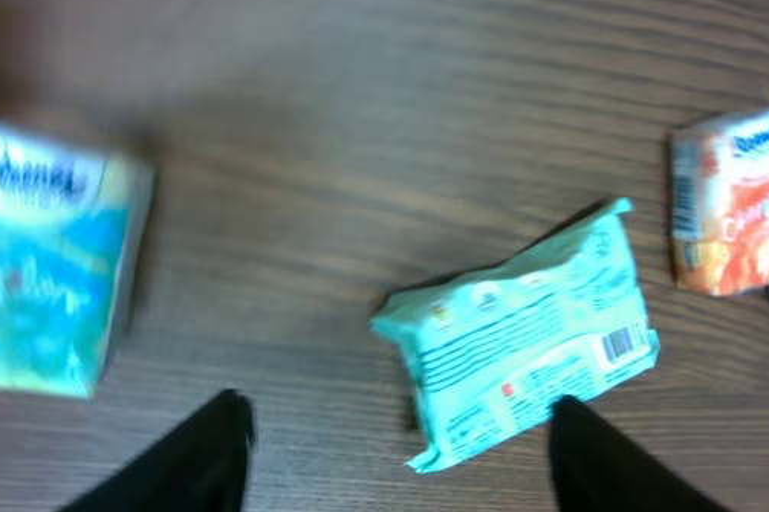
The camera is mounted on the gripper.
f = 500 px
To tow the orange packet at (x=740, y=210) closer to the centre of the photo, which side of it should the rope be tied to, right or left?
left
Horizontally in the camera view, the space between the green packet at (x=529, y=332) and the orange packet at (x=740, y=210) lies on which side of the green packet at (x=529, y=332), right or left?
right
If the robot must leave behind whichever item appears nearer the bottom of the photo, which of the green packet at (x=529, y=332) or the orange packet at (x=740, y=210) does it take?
the orange packet
